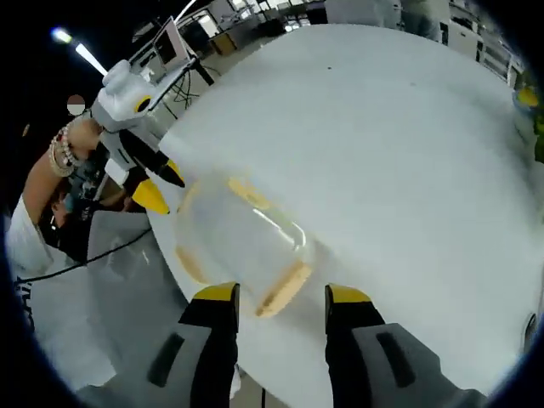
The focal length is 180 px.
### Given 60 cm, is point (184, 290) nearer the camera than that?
Yes

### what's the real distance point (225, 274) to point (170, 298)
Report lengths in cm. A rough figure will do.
16

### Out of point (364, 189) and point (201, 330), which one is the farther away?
point (364, 189)

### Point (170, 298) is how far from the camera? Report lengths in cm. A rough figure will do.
27

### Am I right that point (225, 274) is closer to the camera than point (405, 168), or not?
No

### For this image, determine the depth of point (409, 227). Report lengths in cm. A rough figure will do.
17

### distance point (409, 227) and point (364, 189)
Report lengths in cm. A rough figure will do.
8

